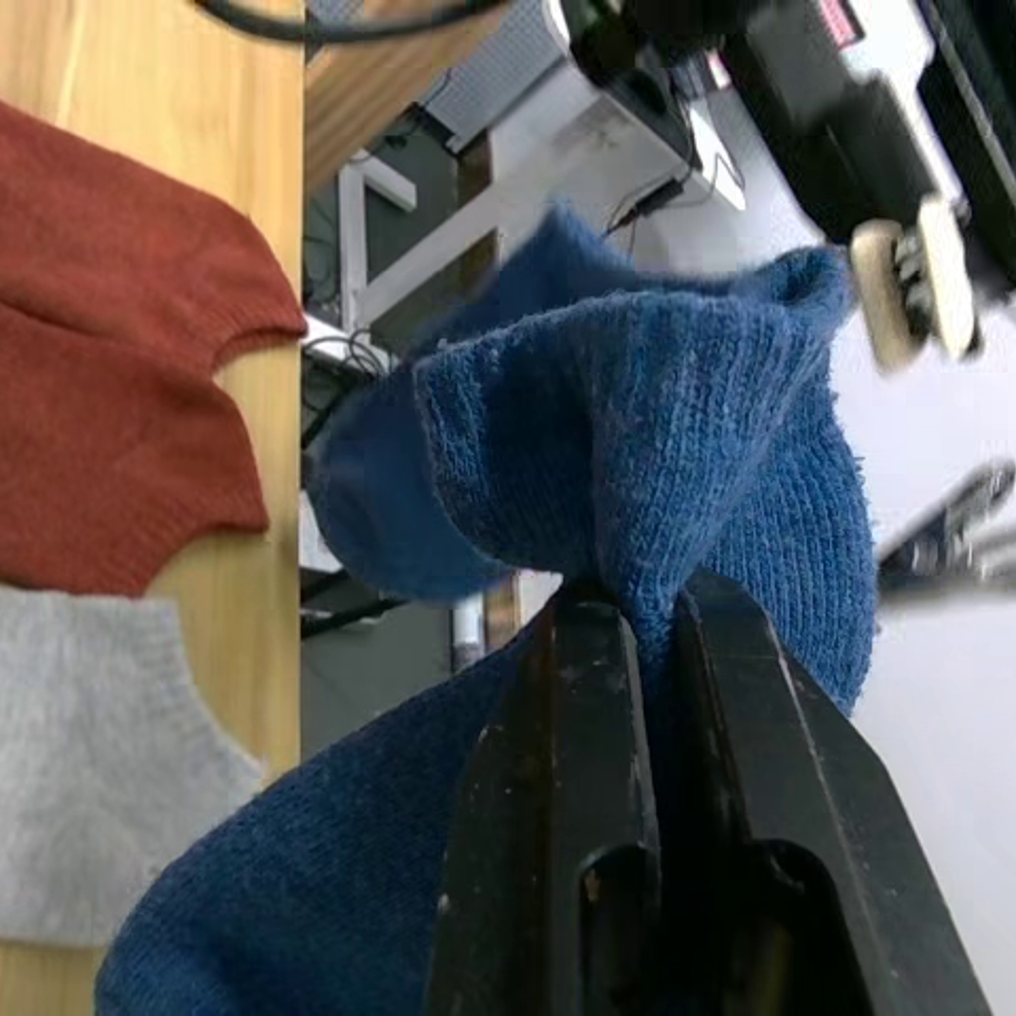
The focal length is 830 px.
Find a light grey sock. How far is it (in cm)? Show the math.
Pixel: (62, 760)
Opposite edges: (44, 943), (84, 598)
Size in pixels = √((84 − 44)² + (943 − 598)²) = 347 px
Actual size ≈ 9.4 cm
Distance from the camera = focal length × actual size ÷ size in pixels = 830 × 9.4 ÷ 347 = 22.5 cm
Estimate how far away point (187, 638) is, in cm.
27.2
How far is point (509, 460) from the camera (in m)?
0.102
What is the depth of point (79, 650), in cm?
24.6
